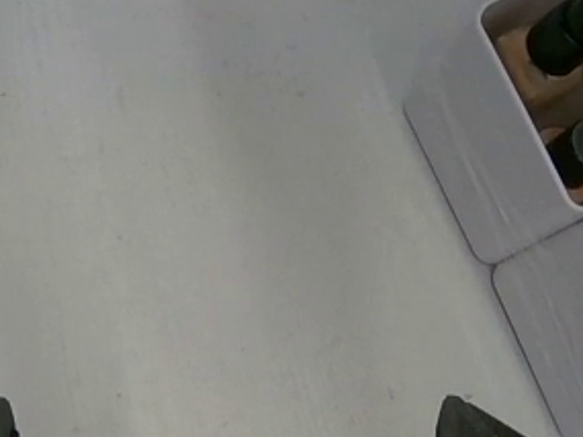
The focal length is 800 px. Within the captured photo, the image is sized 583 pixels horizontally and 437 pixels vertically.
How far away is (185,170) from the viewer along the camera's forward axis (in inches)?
13.59

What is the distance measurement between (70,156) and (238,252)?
0.08 meters

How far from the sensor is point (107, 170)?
1.094 ft

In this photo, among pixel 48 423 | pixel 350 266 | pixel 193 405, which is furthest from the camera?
pixel 350 266

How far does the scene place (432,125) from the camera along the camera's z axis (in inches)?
14.78

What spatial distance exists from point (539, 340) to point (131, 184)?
18.8 centimetres

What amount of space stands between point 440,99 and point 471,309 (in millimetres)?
95

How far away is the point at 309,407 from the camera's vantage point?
32.5 cm

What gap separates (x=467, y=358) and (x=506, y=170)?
8.4 centimetres

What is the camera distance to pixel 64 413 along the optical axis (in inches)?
11.49

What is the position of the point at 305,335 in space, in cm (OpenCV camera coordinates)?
(0.6, 5.0, 33.6)

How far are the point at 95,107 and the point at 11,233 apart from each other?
2.62 inches

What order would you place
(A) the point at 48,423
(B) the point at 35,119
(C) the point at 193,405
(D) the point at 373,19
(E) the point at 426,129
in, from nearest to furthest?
(A) the point at 48,423 → (C) the point at 193,405 → (B) the point at 35,119 → (E) the point at 426,129 → (D) the point at 373,19

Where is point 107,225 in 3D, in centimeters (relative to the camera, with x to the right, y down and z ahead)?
(-7.5, 0.3, 32.5)

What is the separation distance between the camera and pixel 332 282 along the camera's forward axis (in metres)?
0.35

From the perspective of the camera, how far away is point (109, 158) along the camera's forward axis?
1.101 feet

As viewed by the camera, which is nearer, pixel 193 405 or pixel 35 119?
pixel 193 405

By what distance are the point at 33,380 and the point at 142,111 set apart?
0.407 feet

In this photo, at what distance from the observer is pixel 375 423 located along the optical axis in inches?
13.07

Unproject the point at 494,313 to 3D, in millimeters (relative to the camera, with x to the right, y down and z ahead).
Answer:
(93, 44, 370)

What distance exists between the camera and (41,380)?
0.964 ft

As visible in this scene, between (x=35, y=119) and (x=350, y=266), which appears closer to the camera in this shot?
(x=35, y=119)

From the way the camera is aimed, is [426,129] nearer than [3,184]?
No
